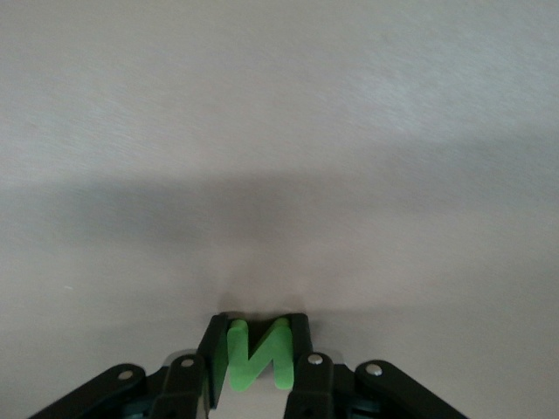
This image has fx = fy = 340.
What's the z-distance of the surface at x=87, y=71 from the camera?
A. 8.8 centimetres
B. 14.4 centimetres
B.
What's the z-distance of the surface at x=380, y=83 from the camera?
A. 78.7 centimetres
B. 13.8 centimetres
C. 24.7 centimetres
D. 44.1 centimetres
B.
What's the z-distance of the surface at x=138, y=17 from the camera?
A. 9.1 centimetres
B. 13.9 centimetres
B.
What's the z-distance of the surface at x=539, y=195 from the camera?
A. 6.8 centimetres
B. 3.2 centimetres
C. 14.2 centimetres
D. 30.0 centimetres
C.
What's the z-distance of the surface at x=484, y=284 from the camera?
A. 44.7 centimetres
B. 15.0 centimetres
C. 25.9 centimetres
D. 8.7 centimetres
B.
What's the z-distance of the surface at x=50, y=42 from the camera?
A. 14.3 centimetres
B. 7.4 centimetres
A.
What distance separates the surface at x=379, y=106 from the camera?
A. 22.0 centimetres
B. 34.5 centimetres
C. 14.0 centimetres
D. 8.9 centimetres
C.
